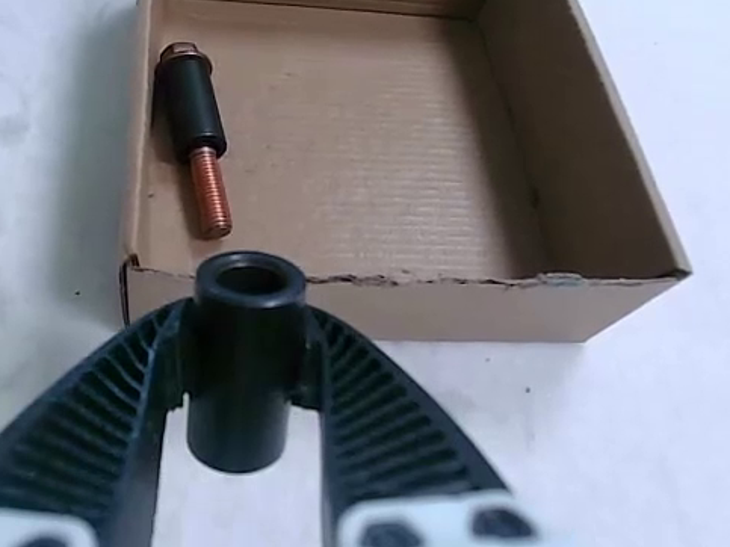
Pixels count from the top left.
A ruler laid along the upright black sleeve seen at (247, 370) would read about 44 mm.
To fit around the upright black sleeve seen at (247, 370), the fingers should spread 22 mm.
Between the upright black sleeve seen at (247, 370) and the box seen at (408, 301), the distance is 83 mm.
